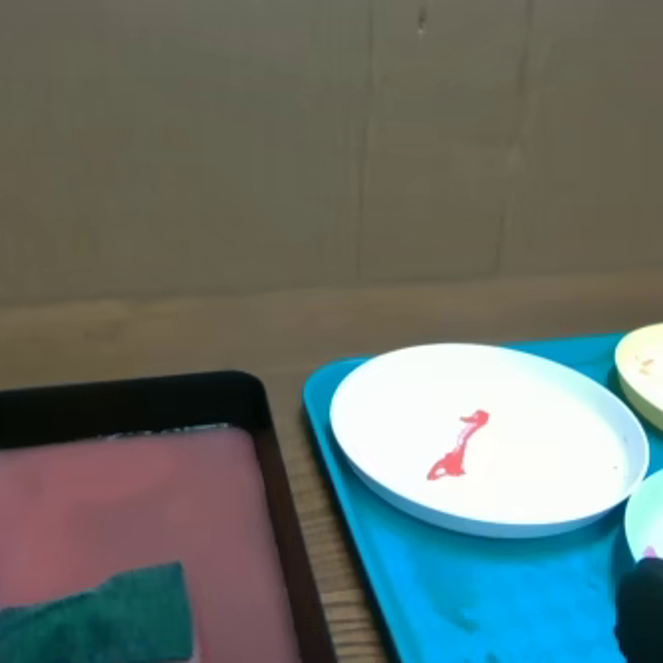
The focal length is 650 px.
Query: For someone facing the lens head-on, which arm, right or left, would have to reach across their body to touch the white plate at x=493, y=443?
Result: Right
Query: Moving sideways, through which edge could the green sponge leave the frame only after the longer trip: right or left?
Result: Right
